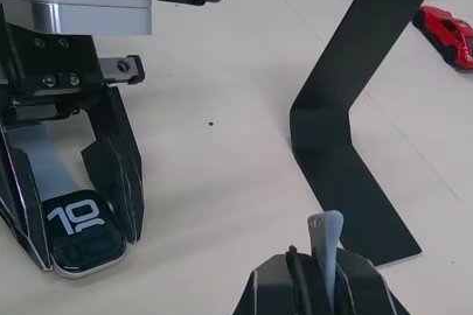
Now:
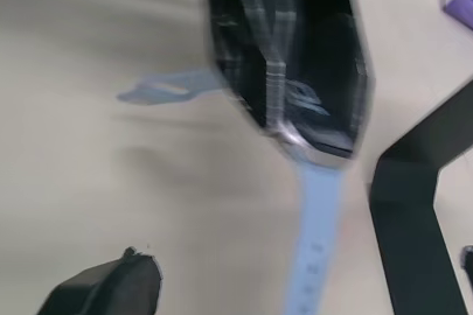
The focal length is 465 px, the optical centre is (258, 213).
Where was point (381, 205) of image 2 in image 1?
[305, 154]
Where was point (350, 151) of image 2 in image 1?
moved
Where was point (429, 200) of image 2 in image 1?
[347, 138]
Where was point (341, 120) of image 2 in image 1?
moved
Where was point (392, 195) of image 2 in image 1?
[313, 142]
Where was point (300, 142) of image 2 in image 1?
moved
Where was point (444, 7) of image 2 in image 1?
out of view
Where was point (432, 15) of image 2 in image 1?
out of view
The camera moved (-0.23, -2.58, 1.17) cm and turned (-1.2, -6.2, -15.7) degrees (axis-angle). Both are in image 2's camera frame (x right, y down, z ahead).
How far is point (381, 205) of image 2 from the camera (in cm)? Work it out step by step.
In image 1: (305, 154)
Lens distortion: small
Corrected for the turn = (305, 154) rotated by (1.2, 6.2, 15.7) degrees = (372, 165)
Disparity in y = 165 - 205 = -40 px
Pixels from centre = 165 - 213 = -48 px
Depth = (focal length · move down - pixels from centre · move ahead) / disparity = (465 · (-2.58) - (-48) · 1.17) / (-40) = (-1199.7 - (-56.16)) / (-40) = -1143.54 / (-40) = 28.6 cm
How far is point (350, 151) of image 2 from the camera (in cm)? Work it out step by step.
In image 1: it moved, so can't triangulate
Depth ≈ 12.0 cm
